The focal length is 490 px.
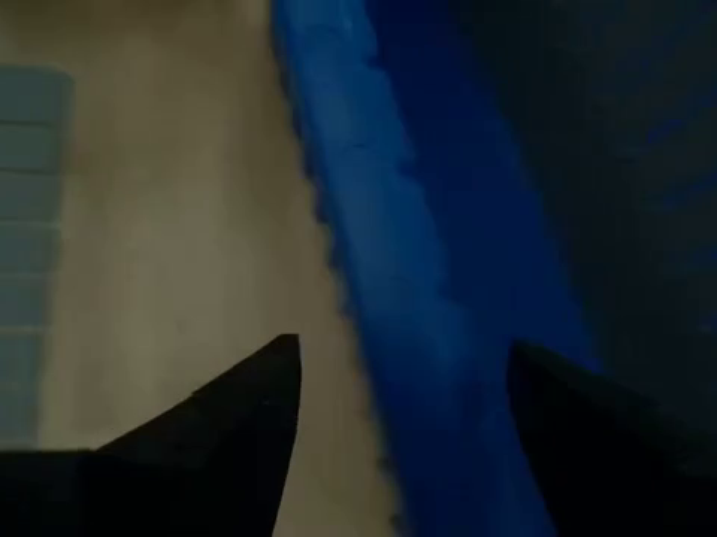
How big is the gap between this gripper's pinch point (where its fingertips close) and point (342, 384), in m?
0.206

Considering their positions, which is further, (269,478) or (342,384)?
(342,384)

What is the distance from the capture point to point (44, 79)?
0.308 meters

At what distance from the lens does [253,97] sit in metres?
0.337

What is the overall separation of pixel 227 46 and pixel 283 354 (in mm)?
314

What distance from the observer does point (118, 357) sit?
282mm

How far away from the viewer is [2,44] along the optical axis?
308mm

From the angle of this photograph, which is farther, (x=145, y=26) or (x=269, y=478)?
(x=145, y=26)

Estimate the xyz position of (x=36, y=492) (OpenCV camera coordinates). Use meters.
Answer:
(-0.024, 0.017, 0.035)

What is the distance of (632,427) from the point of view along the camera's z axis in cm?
6.5

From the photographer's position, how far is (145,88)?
1.056ft

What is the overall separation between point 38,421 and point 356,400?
7.14 inches

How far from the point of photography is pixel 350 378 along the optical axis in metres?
0.308

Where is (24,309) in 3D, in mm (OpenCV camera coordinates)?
(-193, 24, 277)

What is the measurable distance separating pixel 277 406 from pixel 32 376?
0.837 ft

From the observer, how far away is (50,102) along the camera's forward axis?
1.003 feet

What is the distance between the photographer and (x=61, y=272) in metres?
0.286

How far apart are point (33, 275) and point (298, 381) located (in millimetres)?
251

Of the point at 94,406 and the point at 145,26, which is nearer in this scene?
the point at 94,406

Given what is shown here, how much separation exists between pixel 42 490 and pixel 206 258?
28.1 centimetres

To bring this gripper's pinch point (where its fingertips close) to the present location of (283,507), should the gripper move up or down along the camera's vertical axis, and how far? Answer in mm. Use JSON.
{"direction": "down", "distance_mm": 122}

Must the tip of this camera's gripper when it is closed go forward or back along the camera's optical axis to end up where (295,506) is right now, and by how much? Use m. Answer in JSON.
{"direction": "forward", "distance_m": 0.176}

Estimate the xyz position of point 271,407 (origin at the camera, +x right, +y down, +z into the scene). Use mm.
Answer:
(-14, 23, 80)

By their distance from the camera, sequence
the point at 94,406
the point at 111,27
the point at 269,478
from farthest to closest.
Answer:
the point at 111,27, the point at 94,406, the point at 269,478

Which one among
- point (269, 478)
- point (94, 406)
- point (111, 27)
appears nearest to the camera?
point (269, 478)

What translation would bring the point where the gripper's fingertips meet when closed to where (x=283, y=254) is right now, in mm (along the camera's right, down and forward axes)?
(-59, -28, 208)

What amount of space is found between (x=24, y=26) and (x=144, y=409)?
261mm
